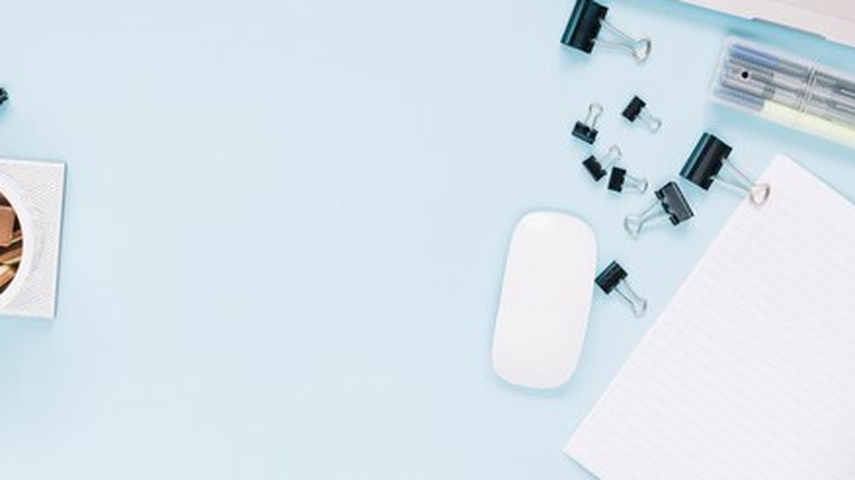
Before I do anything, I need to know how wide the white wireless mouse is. I'd say 5.7 cm.
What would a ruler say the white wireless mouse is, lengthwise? Around 11.3 cm long.
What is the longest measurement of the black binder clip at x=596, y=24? Roughly 5.5 cm.
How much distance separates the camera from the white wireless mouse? 109.4 cm or so.
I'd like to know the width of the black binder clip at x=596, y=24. 3.1 cm wide.
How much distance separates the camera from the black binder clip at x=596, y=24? That's 110.2 cm.
